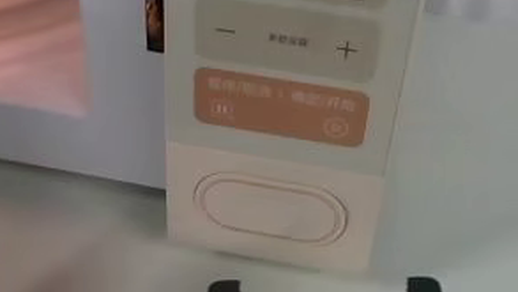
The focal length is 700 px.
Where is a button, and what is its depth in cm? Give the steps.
Position in the image: (243, 202)
Edge pixels: (194, 194), (345, 222)
Span in pixels = sqrt((345 - 194)^2 + (222 - 194)^2) = 154 px
Real span ≈ 5.8 cm
Distance from the camera = focal length * real span / span in pixels = 700 * 5.8 / 154 = 26.4 cm
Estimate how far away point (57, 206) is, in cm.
31.2
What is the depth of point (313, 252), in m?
0.27
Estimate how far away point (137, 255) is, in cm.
29.2
